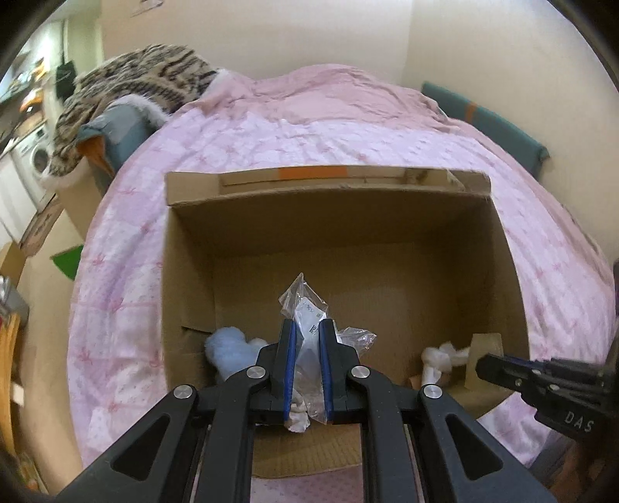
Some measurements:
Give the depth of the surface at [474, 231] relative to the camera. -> About 20.5 centimetres.
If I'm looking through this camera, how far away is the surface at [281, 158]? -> About 49.8 centimetres.
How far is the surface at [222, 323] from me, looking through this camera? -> About 21.9 centimetres.
